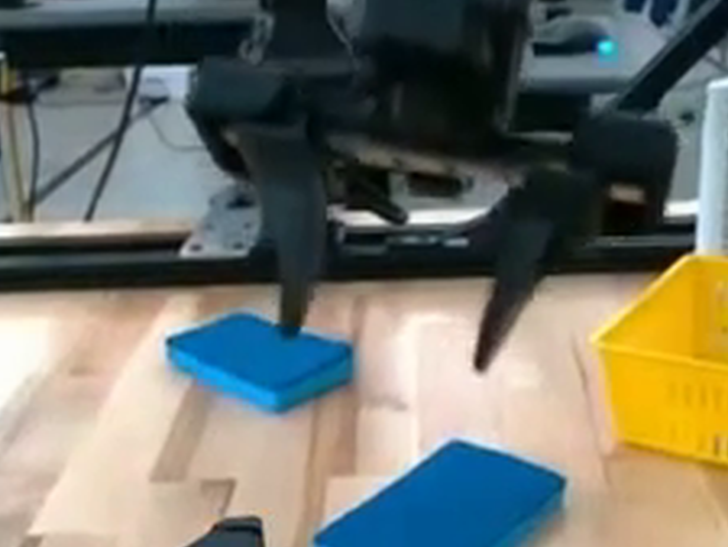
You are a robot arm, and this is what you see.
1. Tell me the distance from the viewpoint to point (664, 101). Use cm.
72.3 cm
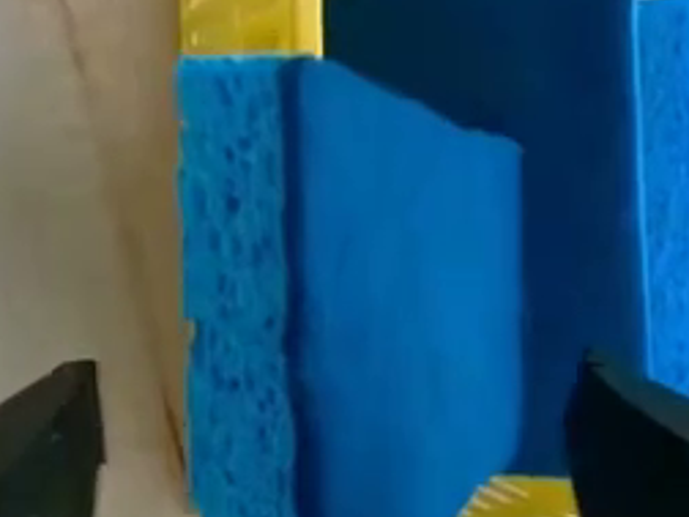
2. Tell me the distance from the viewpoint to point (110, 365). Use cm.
17.6 cm
